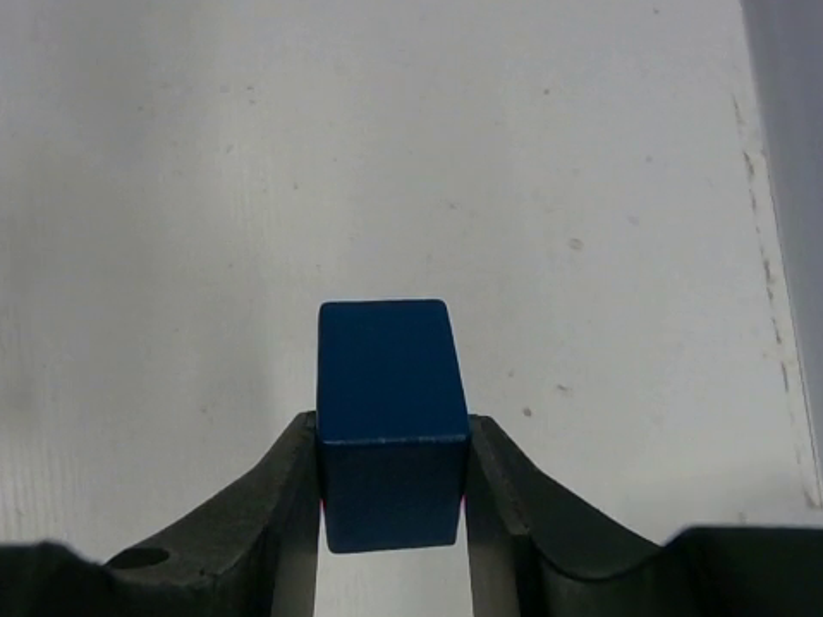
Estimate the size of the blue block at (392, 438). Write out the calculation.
Physical span ≈ 5.5 cm
Edge pixels: (388, 301), (396, 547)
Span in the image = √((396 − 388)² + (547 − 301)²) = 246 px
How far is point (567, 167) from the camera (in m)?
0.427
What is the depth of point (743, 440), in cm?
44.0
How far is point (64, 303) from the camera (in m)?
0.338
